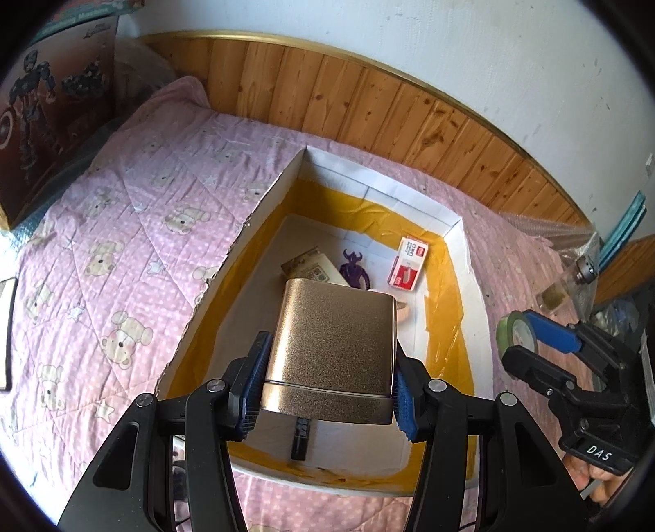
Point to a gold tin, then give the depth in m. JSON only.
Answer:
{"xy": [334, 348], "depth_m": 0.091}

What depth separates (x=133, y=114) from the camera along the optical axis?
36.0 cm

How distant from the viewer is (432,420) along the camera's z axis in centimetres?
6.4

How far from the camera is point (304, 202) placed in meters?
0.330

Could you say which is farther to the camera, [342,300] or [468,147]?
[468,147]

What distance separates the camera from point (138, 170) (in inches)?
13.22

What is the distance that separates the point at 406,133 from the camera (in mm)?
531

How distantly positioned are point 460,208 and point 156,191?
66.7 centimetres

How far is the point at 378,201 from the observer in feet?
1.007

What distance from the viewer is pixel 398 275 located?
1.092 ft

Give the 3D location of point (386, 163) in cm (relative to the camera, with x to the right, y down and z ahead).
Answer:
(15.2, -26.4, 56.4)

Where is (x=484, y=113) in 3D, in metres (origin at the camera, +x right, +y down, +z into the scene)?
(0.396, -0.391, 0.440)

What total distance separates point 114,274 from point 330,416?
0.304m

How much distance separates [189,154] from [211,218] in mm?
192

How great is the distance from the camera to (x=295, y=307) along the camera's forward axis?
9.9cm

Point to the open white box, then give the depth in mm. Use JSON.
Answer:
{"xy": [460, 242], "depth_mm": 277}

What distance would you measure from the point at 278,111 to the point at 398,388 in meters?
0.630

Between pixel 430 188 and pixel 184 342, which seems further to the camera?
pixel 430 188

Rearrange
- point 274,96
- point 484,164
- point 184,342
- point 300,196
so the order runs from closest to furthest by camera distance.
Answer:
1. point 184,342
2. point 300,196
3. point 274,96
4. point 484,164
